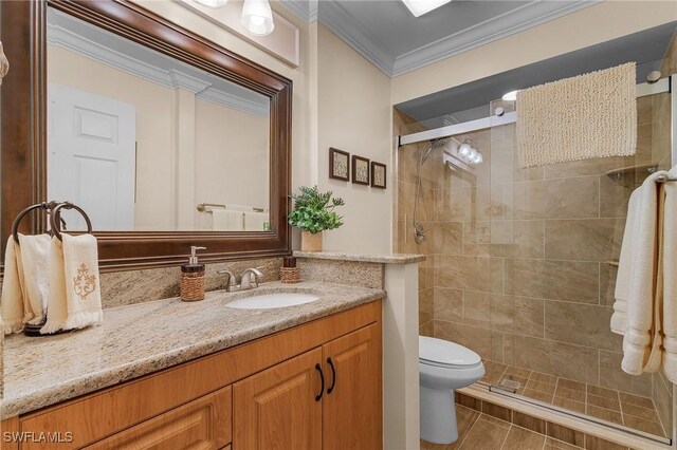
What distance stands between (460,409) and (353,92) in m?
2.28

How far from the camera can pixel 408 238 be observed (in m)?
2.70

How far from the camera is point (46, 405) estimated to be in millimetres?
521

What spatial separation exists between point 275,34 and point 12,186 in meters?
1.39

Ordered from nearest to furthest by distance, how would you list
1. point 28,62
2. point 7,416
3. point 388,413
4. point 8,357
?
point 7,416 < point 8,357 < point 28,62 < point 388,413

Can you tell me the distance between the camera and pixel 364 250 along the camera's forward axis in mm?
2262

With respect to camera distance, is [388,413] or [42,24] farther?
[388,413]

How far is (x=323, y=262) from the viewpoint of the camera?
5.24 ft

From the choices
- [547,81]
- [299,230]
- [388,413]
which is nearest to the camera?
[388,413]

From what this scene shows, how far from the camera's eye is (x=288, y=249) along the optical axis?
1.75 m

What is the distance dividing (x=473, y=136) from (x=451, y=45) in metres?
0.70

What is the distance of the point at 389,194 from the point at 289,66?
124cm

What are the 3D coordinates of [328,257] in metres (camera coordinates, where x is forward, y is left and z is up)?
(1.53, 0.05, -0.16)

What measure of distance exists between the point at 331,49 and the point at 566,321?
260 cm

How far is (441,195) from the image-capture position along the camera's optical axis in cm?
287

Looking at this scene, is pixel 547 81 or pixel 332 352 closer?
pixel 332 352

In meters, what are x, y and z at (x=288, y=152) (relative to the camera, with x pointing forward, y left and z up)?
(1.76, 0.29, 0.42)

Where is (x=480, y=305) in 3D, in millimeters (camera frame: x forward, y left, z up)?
(2645, -1233, -701)

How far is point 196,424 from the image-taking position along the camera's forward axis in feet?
2.35

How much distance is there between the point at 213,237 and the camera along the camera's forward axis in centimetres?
141

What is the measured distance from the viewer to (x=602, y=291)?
2180 mm

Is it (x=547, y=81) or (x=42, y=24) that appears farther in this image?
(x=547, y=81)

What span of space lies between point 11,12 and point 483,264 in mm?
2994
